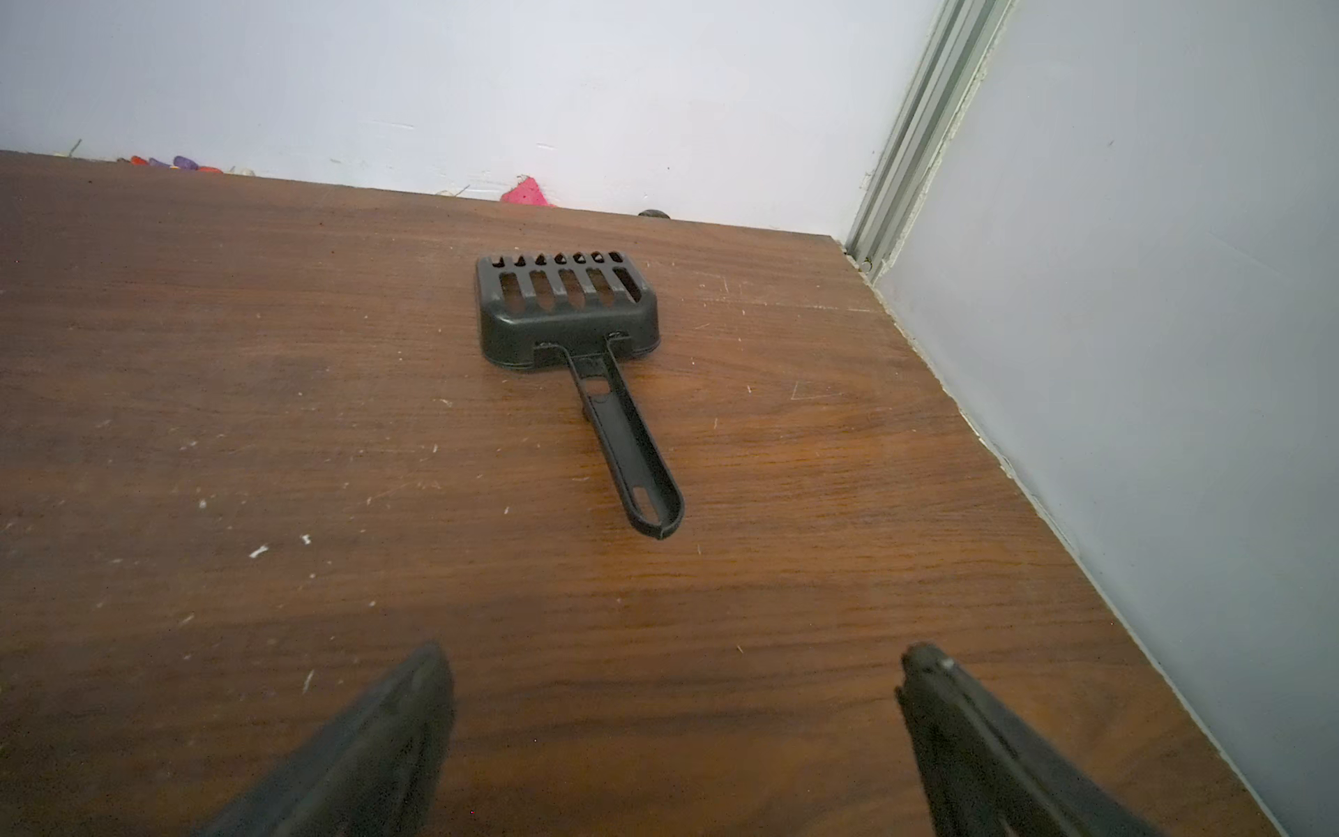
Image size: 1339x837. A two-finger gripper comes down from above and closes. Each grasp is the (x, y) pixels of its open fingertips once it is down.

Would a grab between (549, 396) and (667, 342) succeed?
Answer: Yes

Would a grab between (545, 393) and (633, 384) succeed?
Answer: Yes

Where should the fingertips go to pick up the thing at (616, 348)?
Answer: [[547, 396], [633, 384]]

